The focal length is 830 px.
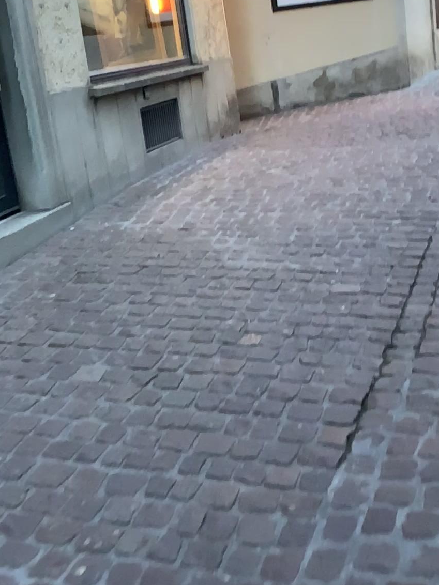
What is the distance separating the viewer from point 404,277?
11.2ft

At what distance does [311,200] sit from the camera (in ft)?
15.2

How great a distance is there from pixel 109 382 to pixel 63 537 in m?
0.76

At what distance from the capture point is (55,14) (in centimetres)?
457

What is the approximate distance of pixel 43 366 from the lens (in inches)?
115

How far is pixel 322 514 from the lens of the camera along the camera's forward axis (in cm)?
204

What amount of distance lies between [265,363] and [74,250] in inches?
64.3

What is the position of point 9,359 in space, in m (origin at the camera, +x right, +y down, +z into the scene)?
(-0.74, 0.23, 3.00)

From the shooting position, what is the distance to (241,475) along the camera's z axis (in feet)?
7.31

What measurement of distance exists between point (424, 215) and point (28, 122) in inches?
83.8

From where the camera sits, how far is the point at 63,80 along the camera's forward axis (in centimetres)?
465

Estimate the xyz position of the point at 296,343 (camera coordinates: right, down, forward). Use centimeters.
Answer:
(27, 18, 292)

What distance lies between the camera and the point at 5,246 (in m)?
3.99

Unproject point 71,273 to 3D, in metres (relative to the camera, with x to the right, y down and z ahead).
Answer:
(-0.67, -0.09, 3.80)

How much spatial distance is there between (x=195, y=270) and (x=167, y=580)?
1.96 metres

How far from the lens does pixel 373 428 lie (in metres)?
2.36
